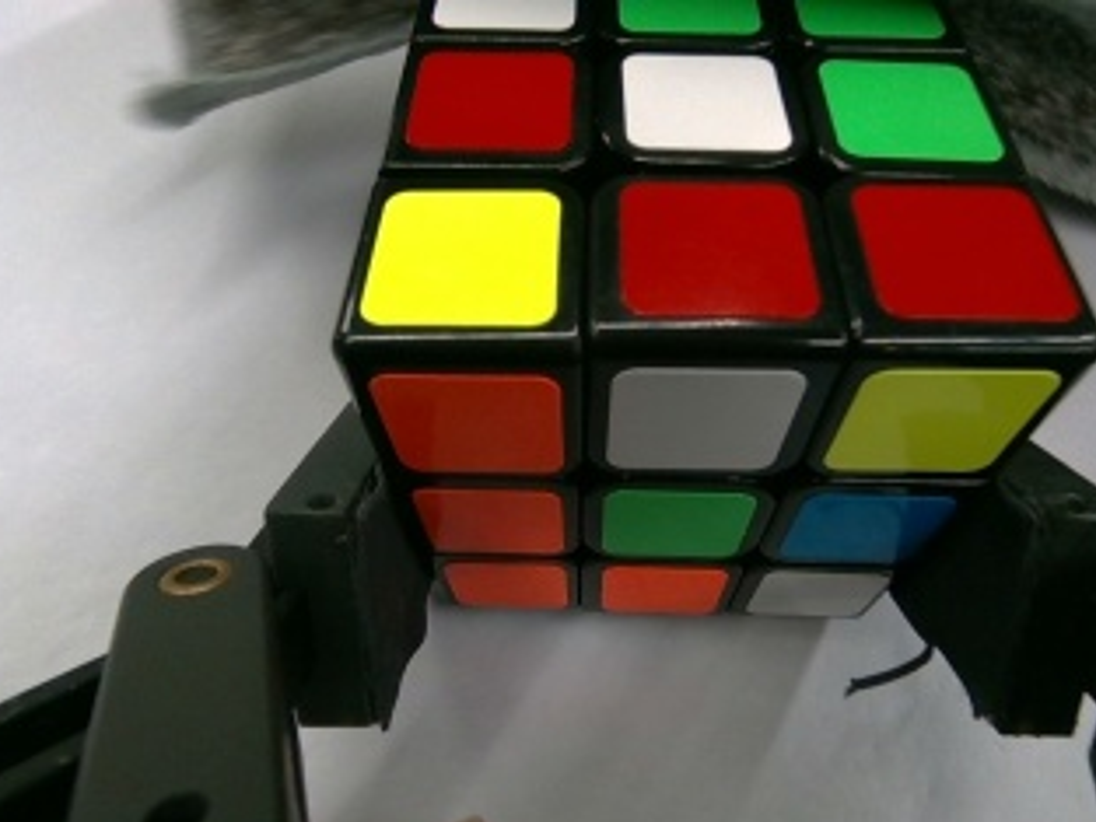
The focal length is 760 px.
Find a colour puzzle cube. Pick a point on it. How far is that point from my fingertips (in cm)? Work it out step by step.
Where the fingertips would meet: at (645, 433), depth: about 11.2 cm
Colour puzzle cube: at (716, 334), depth: about 5.4 cm
Ahead = object depth - fingertip depth = 5.4 - 11.2 = -5.8 cm
Right of the fingertips: about 0.0 cm
Down from the fingertips: about -0.8 cm
Distance = sqrt(ahead^2 + right^2 + down^2) = sqrt((-5.8)^2 + 0.0^2 + (-0.8)^2) = 5.9 cm
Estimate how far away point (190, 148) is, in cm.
14.6
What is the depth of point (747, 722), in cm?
10.0
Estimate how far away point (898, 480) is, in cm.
6.9
